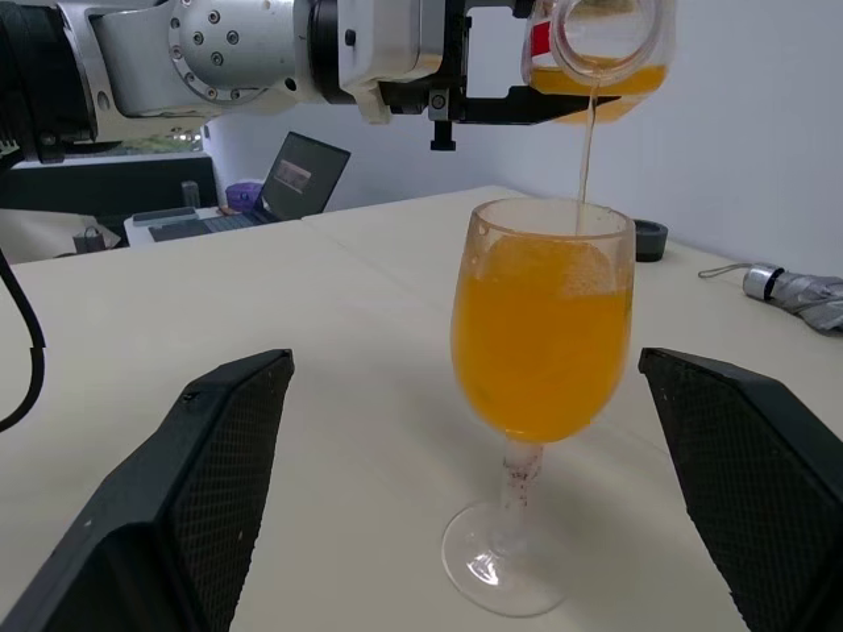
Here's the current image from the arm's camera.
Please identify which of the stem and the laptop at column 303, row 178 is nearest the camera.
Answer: The stem sits closer.
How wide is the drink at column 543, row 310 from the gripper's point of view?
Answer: Roughly 6.6 cm.
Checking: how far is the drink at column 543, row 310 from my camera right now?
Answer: 18.0 cm, roughly.
